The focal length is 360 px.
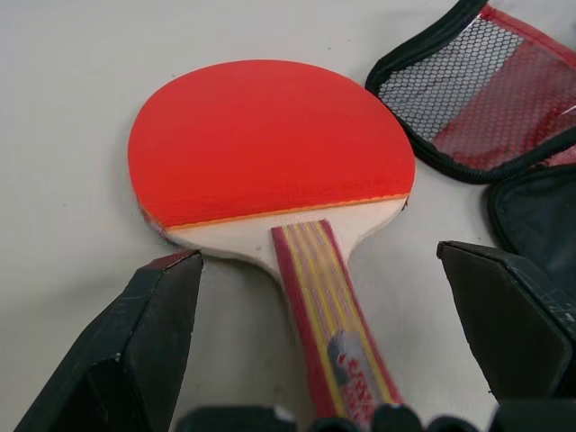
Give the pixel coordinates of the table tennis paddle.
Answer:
(271, 144)

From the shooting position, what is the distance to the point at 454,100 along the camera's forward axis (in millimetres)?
211

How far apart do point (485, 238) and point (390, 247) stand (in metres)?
0.048

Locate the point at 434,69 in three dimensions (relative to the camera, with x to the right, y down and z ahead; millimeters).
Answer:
(93, -95, 223)

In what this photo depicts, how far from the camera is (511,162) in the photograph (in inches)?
7.17

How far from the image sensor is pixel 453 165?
0.603 feet

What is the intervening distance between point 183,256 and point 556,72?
23.0 centimetres

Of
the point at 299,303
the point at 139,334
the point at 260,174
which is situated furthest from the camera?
the point at 260,174

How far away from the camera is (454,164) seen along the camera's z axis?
18.4 centimetres

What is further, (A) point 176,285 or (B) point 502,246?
(B) point 502,246

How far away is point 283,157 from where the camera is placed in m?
0.166

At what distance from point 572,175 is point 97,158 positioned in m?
0.244

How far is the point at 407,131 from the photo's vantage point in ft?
0.653

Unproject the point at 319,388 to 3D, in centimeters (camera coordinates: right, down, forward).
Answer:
(0.9, 4.8, 9.9)

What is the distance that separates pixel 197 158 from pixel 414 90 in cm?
14.3

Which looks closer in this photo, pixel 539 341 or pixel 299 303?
pixel 539 341

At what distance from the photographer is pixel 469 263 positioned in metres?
0.089

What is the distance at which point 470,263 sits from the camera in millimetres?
88
